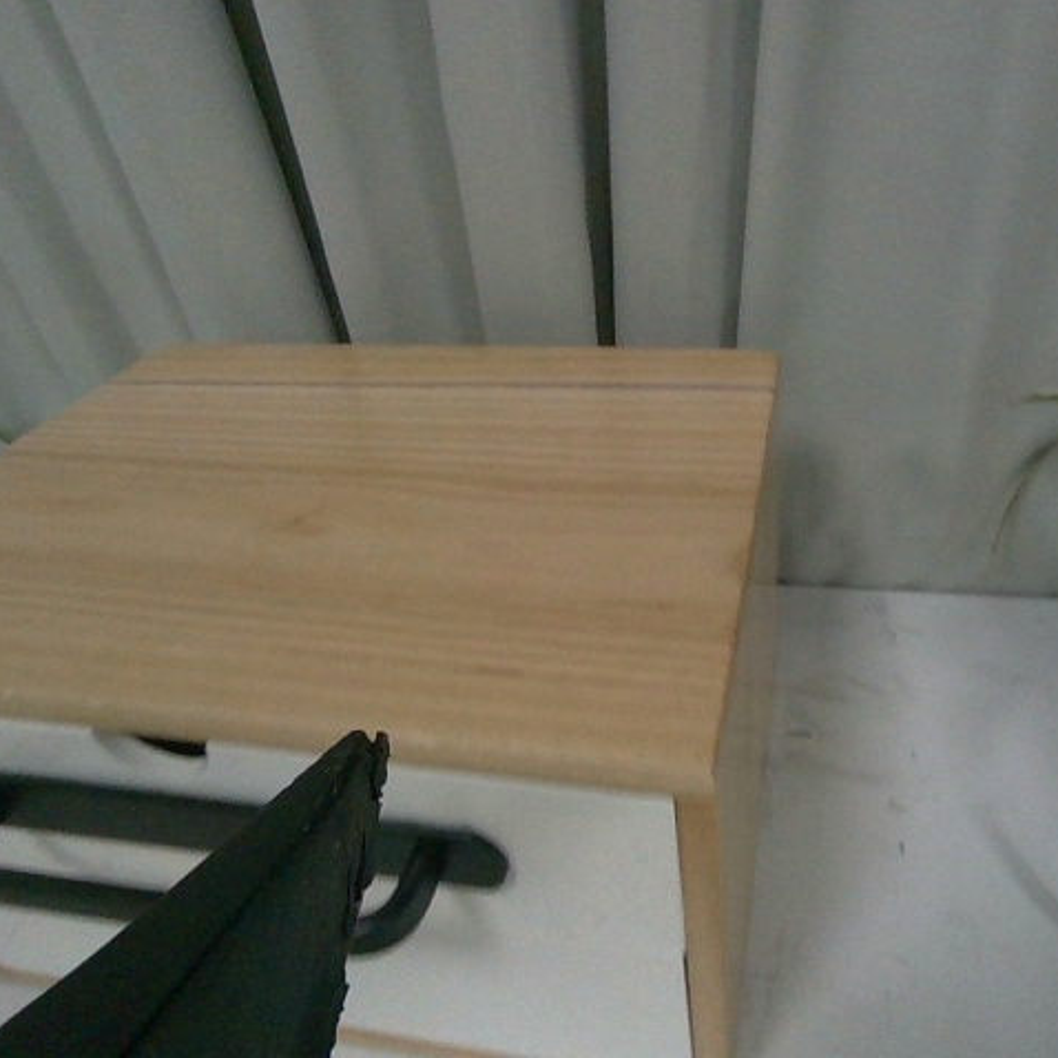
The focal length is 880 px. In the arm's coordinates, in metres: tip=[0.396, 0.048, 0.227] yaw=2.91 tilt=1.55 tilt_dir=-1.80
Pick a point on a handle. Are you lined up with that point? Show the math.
Handle: at (56, 826)
Spot straight below the gripper: below the image
Gap right in the image ≈ -0.210 m
Gap up in the image ≈ 0.122 m
Image right, in the arm's axes = (cos(yaw), sin(yaw)) = (cos(2.91), sin(2.91)) = (-0.973, 0.230)
Image up, in the arm's axes = (-sin(yaw), cos(yaw)) = (-0.230, -0.973)
Move = gap right × image right + gap up × image up = -0.210 × (-0.973, 0.230) + 0.122 × (-0.230, -0.973) = (0.176, -0.167) m
Goal = tip + move = (0.396, 0.048) + (0.176, -0.167) = (0.572, -0.119) m
Distance to move = √(0.176² + (-0.167)²) = 0.243 m
Lined up (within 0.02 m)? 0.243 ≥ 0.02, so no
